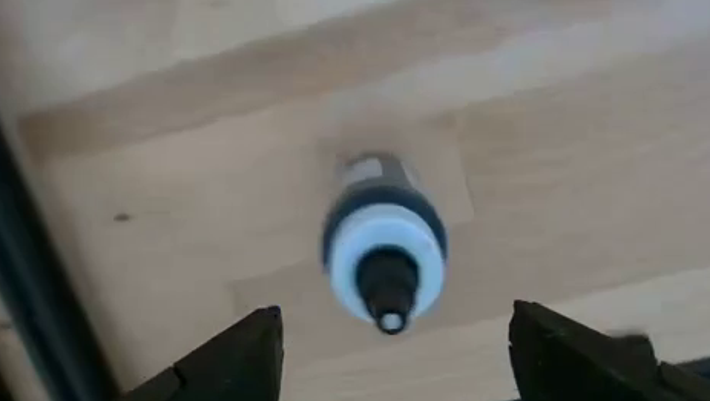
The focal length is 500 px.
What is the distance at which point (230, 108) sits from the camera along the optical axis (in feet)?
0.688

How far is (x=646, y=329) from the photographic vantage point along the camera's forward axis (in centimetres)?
22.3

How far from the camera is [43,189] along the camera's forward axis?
0.722 ft

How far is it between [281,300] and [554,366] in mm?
160

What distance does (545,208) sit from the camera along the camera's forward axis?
0.213 meters

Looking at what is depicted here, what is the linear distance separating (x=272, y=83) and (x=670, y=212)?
0.578 ft

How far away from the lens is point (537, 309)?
3.98 inches

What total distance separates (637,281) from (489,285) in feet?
0.211

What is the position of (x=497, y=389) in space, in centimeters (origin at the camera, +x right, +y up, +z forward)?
(6.8, -9.0, 23.3)

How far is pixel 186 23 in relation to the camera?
20.3 centimetres

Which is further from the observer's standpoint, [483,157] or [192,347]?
[192,347]

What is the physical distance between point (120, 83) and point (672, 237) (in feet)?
0.801

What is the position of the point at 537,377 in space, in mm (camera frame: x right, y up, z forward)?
(34, -33, 91)

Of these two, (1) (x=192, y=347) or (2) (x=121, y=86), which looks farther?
(1) (x=192, y=347)

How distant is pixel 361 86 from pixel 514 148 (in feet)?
0.224

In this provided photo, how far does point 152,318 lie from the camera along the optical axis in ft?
0.764

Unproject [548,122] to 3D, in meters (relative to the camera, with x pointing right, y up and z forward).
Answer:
(0.079, 0.032, 0.205)

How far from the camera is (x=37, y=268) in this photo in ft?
0.690

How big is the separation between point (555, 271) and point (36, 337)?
0.759 feet

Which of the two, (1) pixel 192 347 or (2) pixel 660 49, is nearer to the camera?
(2) pixel 660 49

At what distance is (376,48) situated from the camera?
202 millimetres
